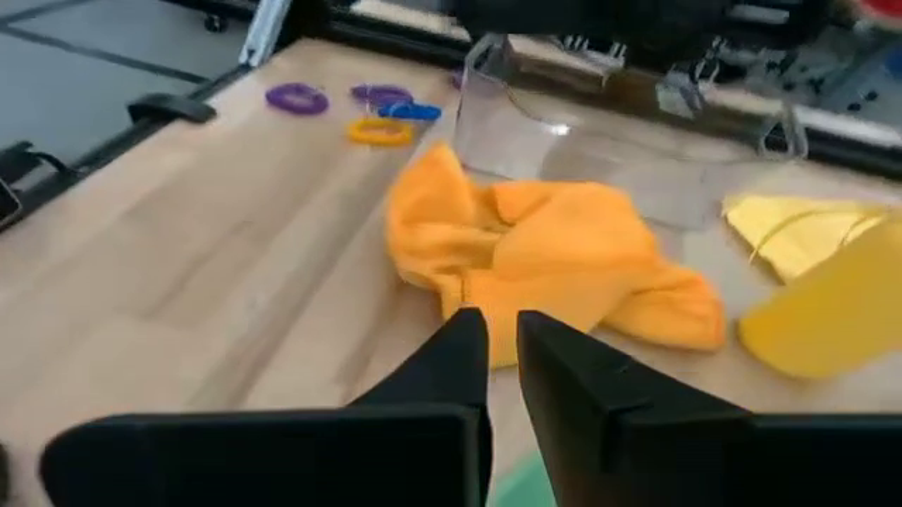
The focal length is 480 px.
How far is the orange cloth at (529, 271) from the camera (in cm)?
33.0
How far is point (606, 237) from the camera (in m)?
0.320
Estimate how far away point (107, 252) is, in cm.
28.9
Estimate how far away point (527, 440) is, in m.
0.269
